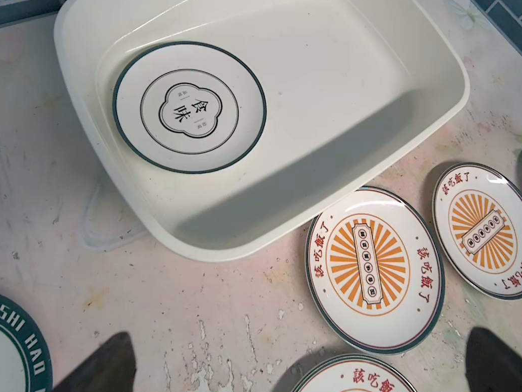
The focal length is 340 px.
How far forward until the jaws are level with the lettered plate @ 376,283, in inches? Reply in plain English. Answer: Moving straight along its axis, the tool tip reaches the level of the lettered plate @ 376,283 after 9.3 in.
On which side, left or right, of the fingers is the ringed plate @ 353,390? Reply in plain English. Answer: Relative to the gripper, the ringed plate @ 353,390 is on the right.
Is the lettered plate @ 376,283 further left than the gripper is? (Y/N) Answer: N
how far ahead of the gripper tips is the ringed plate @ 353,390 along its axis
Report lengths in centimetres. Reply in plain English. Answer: Only counting the approach direction, the ringed plate @ 353,390 is forward of the fingertip plane by 15.0 cm.
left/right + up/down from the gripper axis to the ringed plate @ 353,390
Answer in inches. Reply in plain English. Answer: Aligning the claw with the ringed plate @ 353,390 in the end effector's frame takes 2.4 in right and 11.1 in down.
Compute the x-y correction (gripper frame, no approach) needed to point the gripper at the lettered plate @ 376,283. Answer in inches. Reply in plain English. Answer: The sideways and vertical offset from the gripper's axis to the lettered plate @ 376,283 is 3.9 in right and 9.0 in down.
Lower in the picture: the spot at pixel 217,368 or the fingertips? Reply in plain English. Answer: In the picture, the spot at pixel 217,368 appears lower than the fingertips.
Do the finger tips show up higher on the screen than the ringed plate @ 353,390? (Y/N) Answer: Y.
